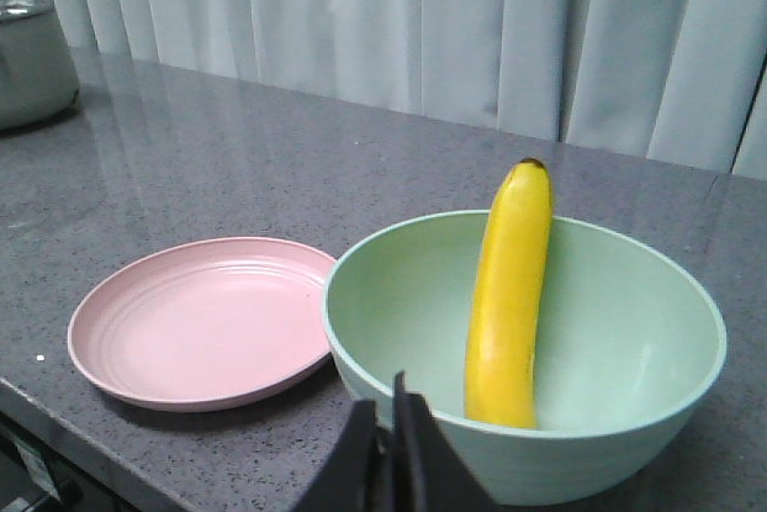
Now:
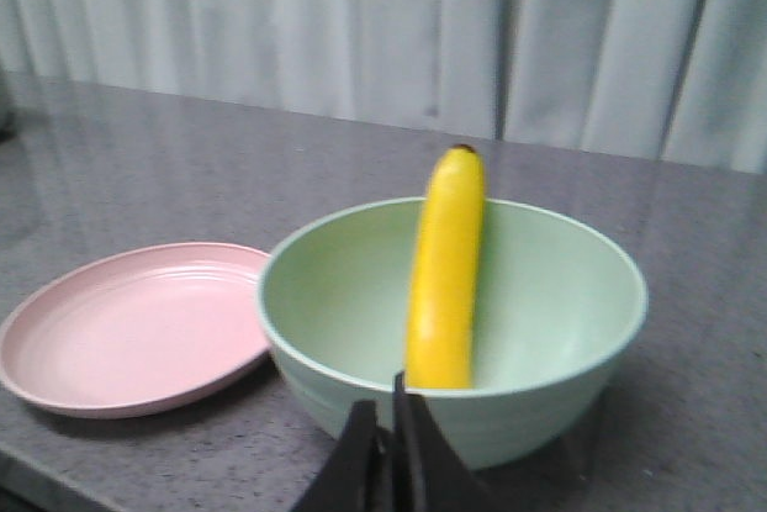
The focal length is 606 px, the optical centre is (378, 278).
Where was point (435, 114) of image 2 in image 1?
[494, 111]
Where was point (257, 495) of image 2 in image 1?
hidden
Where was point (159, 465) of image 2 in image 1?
[223, 464]
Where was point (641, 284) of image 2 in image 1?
[723, 328]
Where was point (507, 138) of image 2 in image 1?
[568, 141]
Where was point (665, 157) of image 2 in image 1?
[735, 170]
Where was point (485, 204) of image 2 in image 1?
[552, 222]
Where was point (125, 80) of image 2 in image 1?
[184, 60]
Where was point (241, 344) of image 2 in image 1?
[300, 346]
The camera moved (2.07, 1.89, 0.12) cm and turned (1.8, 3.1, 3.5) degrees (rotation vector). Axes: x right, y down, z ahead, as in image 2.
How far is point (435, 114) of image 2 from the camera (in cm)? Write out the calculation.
In image 1: (494, 111)
Lens distortion: small
Without the rotation = (494, 111) rotated by (-1.8, -3.1, -3.5) degrees = (450, 127)
Shift in x = 450 - 435 = 15 px
Pixels from centre = 450 - 378 = 72 px
Depth = (focal length × move right - pixels from centre × move ahead) / shift = (606 × 2.07 - 72 × 0.12) / 15 = (1254.42 - 8.64) / 15 = 1245.78 / 15 = 83.1 cm
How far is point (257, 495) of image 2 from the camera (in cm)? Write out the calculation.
In image 1: hidden, so can't triangulate
Depth by eye ≈ 31.8 cm
